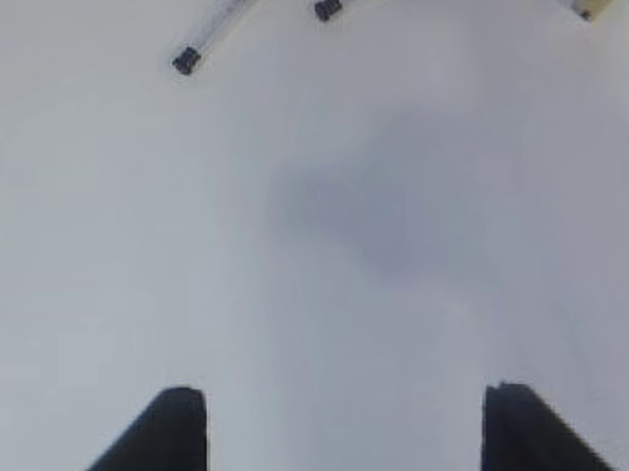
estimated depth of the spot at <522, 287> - 36 centimeters
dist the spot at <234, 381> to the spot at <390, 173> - 10 centimeters
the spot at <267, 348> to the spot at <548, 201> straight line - 13 centimeters
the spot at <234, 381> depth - 34 centimeters
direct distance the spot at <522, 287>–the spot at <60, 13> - 21 centimeters
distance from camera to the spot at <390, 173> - 36 centimeters
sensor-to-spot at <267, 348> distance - 34 centimeters
